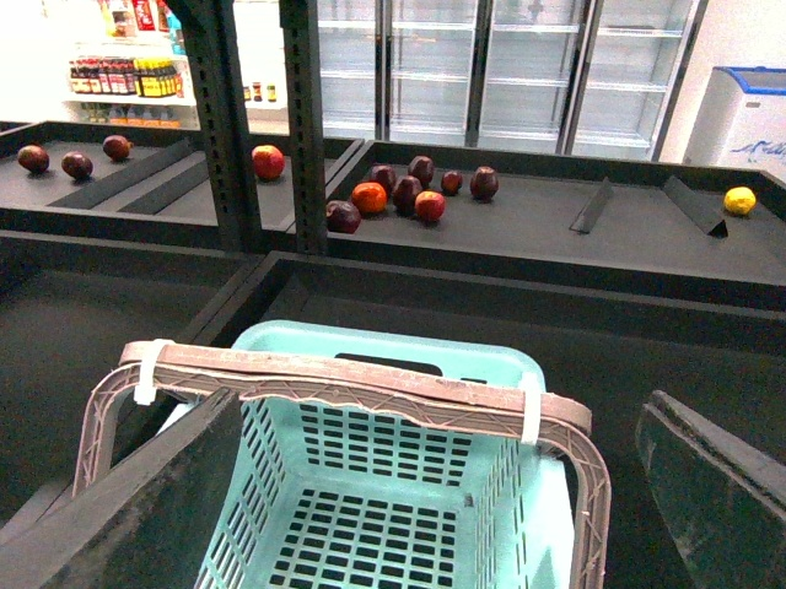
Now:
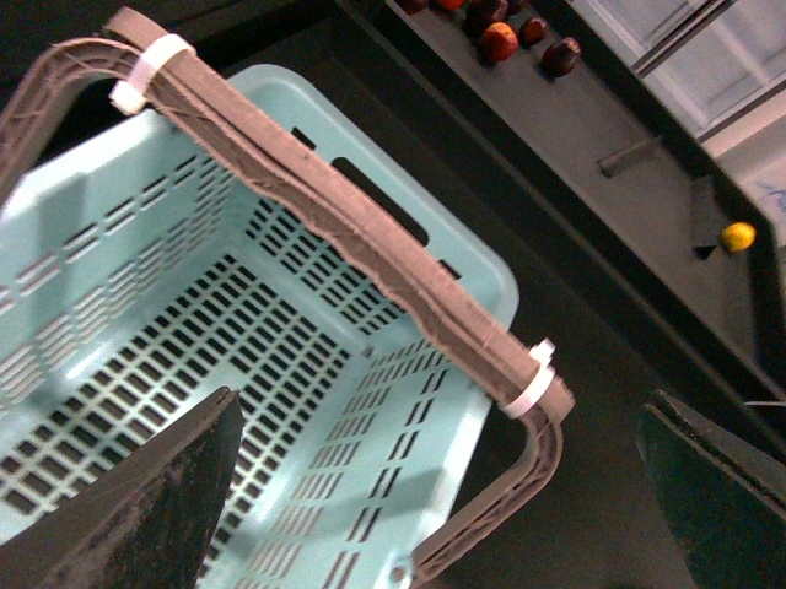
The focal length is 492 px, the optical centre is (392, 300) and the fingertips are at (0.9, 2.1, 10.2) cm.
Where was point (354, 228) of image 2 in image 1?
[324, 380]
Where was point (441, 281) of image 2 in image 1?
[408, 378]
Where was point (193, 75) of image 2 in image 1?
[177, 355]
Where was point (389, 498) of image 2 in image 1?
out of view
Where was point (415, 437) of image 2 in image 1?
[524, 538]
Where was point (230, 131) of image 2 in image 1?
[213, 373]
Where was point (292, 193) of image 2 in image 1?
[272, 385]
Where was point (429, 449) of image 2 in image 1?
[536, 538]
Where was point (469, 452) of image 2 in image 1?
[565, 513]
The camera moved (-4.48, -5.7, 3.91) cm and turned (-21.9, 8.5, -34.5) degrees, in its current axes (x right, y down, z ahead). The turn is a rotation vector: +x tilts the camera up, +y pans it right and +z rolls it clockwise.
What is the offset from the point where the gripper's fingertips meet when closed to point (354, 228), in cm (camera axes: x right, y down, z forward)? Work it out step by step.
Match in image 1: (324, 380)
Lens distortion: small
With the camera's turn undone = (324, 380) rotated by (21.9, -8.5, 34.5) degrees = (270, 121)
Shift in y = 121 - 228 = -107 px
Pixels from centre = 121 - 300 = -179 px
Depth = (focal length * move down - pixels from centre * move ahead) / shift = (492 * (-5.7) - (-179) * 3.91) / (-107) = (-2804.4 - (-699.89)) / (-107) = -2104.51 / (-107) = 19.7 cm
Right of the camera = (x - centre x) * depth / focal length = (354 - 392) * 19.7 / 492 = -1.5 cm
Down from the camera = (y - centre y) * depth / focal length = (228 - 300) * 19.7 / 492 = -2.9 cm
From the fingertips = (right, down, depth) - fingertips = (-1.5, -2.9, 19.7) - (0.9, 2.1, 10.2) = (-2.4, -5.0, 9.5) cm
Would closing now pinch that exact spot? no
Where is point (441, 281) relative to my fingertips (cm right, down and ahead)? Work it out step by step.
Match in image 1: (408, 378)
Lens distortion: small
With the camera's turn undone = (408, 378) rotated by (21.9, -8.5, 34.5) degrees = (346, 171)
Shift in y = 171 - 281 = -110 px
Pixels from centre = 171 - 300 = -129 px
Depth = (focal length * move down - pixels from centre * move ahead) / shift = (492 * (-5.7) - (-129) * 3.91) / (-110) = (-2804.4 - (-504.39)) / (-110) = -2300.01 / (-110) = 20.9 cm
Right of the camera = (x - centre x) * depth / focal length = (441 - 392) * 20.9 / 492 = 2.1 cm
Down from the camera = (y - centre y) * depth / focal length = (281 - 300) * 20.9 / 492 = -0.8 cm
From the fingertips = (right, down, depth) - fingertips = (2.1, -0.8, 20.9) - (0.9, 2.1, 10.2) = (1.2, -2.9, 10.7) cm
Would closing now pinch that exact spot? no
